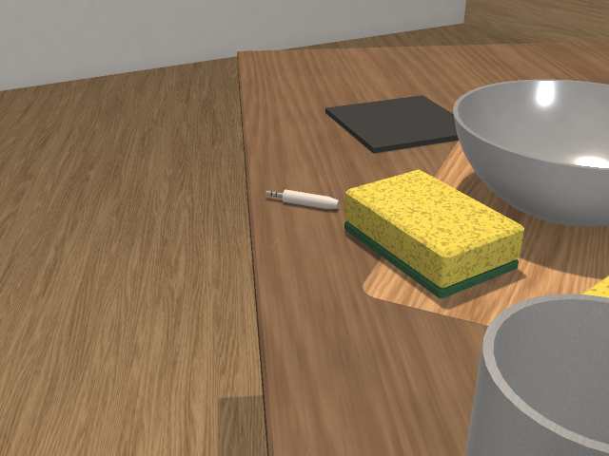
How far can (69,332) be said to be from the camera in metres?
1.51

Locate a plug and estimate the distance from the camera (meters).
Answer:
[305, 199], 0.474 meters

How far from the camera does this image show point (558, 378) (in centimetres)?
23.8

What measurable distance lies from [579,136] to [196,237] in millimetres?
1433

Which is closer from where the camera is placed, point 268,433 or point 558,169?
point 268,433

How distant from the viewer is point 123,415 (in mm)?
1294

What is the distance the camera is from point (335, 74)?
2.440 feet

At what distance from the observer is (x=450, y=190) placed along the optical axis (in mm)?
434

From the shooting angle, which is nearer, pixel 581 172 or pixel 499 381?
pixel 499 381

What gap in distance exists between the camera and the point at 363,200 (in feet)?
1.39

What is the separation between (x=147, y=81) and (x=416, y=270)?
284.9cm

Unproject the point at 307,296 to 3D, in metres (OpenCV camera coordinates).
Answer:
(0.002, 0.038, 0.385)

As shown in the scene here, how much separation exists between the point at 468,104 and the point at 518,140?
5.6cm

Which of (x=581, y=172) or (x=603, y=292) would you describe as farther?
(x=581, y=172)

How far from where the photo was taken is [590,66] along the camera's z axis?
0.77 metres

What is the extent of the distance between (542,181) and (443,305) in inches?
3.83

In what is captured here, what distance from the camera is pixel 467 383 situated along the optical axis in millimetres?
324

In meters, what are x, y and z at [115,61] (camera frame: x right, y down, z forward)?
(-0.845, -0.747, 3.125)
